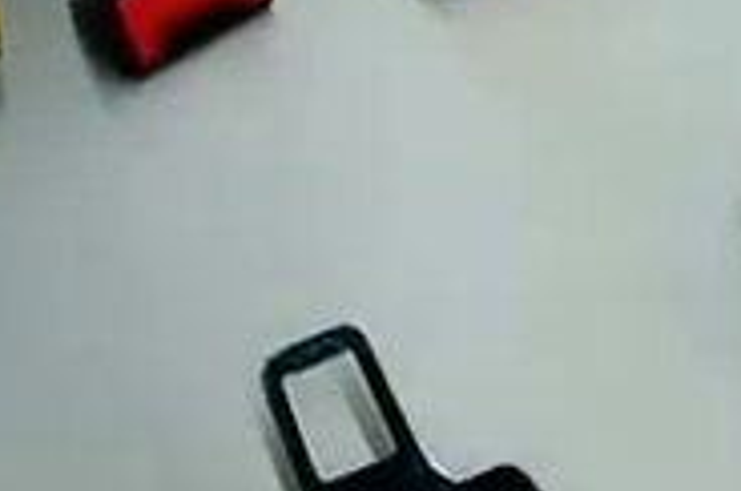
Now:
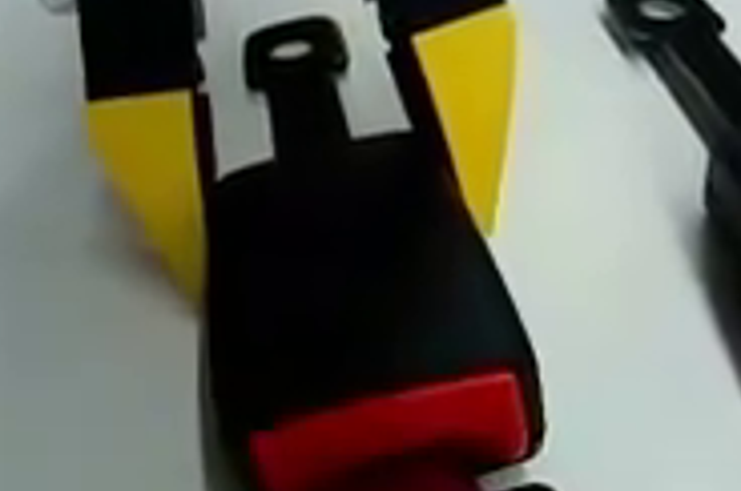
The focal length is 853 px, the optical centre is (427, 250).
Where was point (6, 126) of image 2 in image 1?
out of view
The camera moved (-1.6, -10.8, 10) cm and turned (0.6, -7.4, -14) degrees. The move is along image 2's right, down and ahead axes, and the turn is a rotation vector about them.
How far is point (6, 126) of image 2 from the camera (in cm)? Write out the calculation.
Same point in image 1: out of view, so can't triangulate
Depth ≈ 23.3 cm
